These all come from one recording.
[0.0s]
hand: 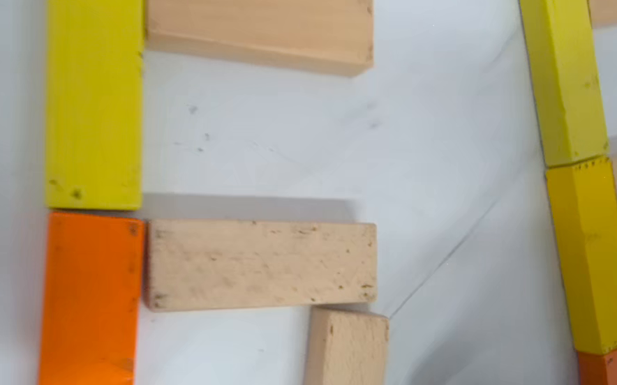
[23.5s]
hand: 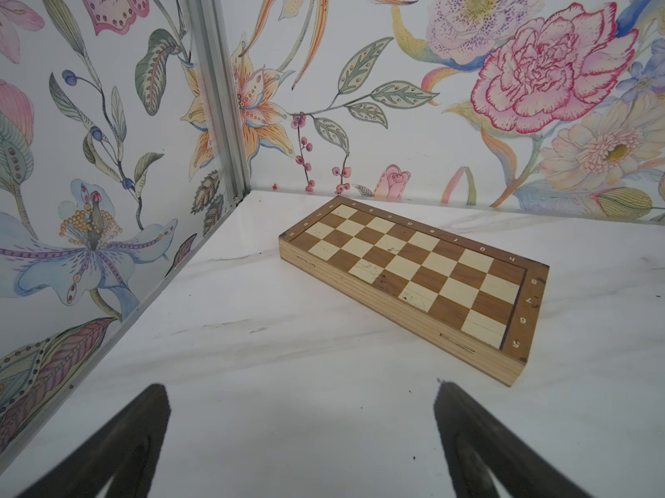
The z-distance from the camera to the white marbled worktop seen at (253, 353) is 236 millimetres.
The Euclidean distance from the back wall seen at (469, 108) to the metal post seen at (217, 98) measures 371 millimetres.
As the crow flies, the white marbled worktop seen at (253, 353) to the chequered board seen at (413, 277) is 157 millimetres.
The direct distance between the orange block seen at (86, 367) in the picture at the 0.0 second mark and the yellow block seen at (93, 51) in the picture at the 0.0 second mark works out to 91 millimetres.
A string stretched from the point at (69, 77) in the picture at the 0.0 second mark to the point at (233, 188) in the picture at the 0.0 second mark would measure 66 millimetres.
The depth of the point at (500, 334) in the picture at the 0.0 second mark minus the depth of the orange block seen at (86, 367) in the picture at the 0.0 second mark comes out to 101 millimetres.
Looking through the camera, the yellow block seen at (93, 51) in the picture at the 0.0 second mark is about 142 millimetres away.
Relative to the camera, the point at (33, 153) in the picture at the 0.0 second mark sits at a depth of 144 millimetres.
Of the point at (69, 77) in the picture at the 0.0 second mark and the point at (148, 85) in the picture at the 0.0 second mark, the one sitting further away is the point at (148, 85) in the picture at the 0.0 second mark.
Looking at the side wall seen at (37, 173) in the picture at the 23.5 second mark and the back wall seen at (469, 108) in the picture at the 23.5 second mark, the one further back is the back wall.
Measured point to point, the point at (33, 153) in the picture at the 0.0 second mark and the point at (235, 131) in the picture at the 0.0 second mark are 71 millimetres apart.
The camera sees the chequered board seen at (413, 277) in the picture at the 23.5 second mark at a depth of 269 millimetres.
